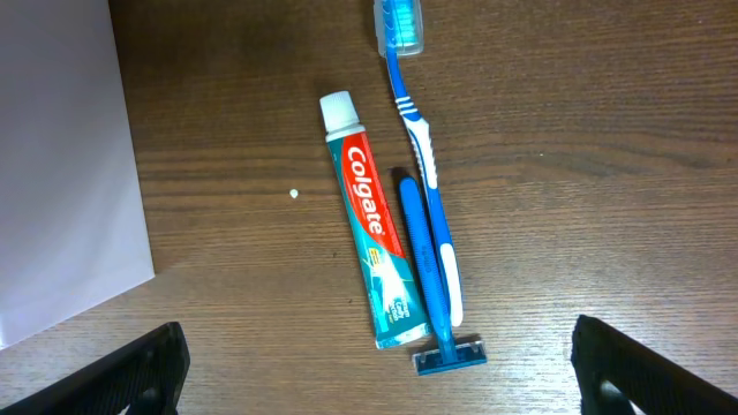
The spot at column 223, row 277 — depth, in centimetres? roughly 23.0 centimetres
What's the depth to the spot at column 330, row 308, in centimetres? roughly 22.6 centimetres
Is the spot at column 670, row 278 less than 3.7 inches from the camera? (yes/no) no
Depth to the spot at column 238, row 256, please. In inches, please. roughly 9.0 inches
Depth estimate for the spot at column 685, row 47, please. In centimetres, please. roughly 19.2 centimetres
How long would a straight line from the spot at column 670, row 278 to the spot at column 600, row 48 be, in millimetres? roughly 132 millimetres
